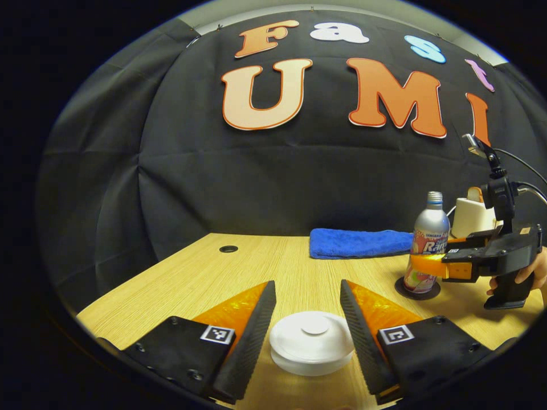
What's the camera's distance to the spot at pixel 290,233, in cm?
63.3 cm
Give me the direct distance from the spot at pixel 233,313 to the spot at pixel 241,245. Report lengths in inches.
19.4 in
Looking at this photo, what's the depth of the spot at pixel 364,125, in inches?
17.8 in
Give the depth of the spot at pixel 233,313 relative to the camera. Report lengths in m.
0.098 m
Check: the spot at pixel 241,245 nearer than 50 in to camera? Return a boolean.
true
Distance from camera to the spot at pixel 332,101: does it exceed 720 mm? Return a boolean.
false
